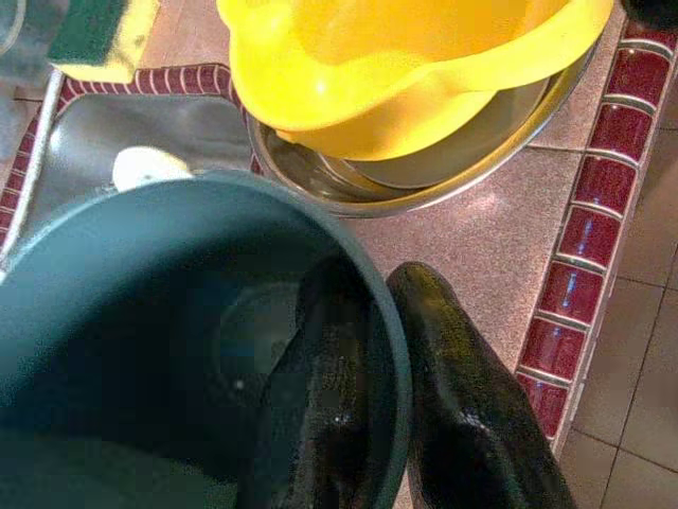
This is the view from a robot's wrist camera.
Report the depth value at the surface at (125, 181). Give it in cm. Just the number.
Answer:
7.3
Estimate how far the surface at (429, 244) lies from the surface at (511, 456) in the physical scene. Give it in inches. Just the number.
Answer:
4.7
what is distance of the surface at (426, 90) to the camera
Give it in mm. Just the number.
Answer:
113
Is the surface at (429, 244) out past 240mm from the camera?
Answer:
no
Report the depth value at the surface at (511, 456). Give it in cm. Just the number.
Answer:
5.5
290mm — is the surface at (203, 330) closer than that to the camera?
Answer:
yes
